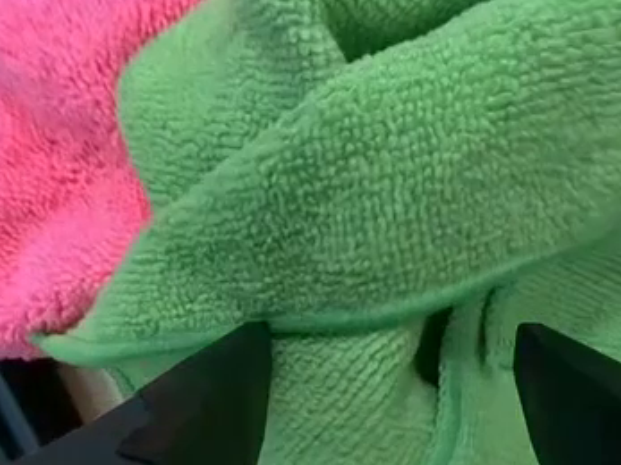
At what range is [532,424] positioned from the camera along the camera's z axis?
0.313ft

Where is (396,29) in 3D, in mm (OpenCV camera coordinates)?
(17, -39, 113)

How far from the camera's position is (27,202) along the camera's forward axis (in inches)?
6.17

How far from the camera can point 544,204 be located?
10.7 centimetres

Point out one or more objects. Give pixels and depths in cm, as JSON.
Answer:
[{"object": "green towel", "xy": [487, 158], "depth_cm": 10.2}]

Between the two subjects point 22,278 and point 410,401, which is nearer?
point 410,401

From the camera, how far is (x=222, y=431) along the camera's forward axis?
7.6 centimetres

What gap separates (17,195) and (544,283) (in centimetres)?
13.5

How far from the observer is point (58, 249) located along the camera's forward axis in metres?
0.151

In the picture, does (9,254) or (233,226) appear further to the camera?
(9,254)

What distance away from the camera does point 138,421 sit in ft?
0.221

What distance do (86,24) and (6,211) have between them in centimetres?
5.3

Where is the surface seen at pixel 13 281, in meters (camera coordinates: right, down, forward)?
(-0.077, 0.013, 0.155)

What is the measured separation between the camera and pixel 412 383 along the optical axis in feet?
0.402

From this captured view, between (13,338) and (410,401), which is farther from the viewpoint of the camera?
(13,338)

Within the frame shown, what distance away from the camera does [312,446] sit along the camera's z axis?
0.383 feet

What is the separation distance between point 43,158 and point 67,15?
37 millimetres
